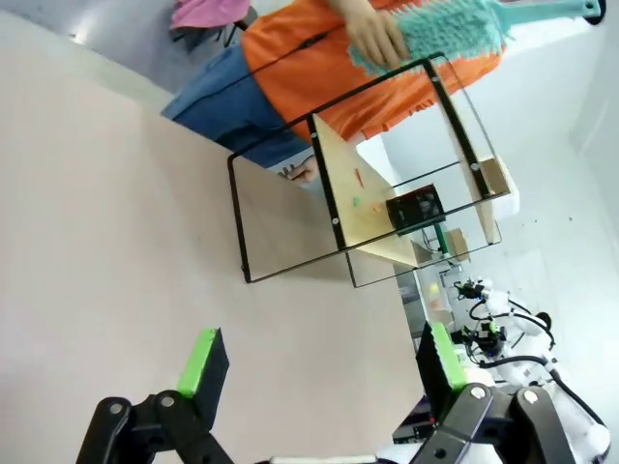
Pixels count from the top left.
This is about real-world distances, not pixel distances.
Please compute the straight-line distance between the spot at pixel (283, 119) and the spot at pixel (395, 23). Reply in plain English. Somewhere around 36.1cm.
Ranking the spot at pixel (568, 143) and the spot at pixel (34, 314) by distance from the camera, which comes out farther? Reply in plain English. Farther: the spot at pixel (568, 143)
Check whether the distance from the camera to the spot at pixel (283, 119) is below 50cm. Reply YES or NO. NO.
Tell me the distance from the camera to the spot at pixel (110, 346). Reply in plain English. It's about 28.1cm away.
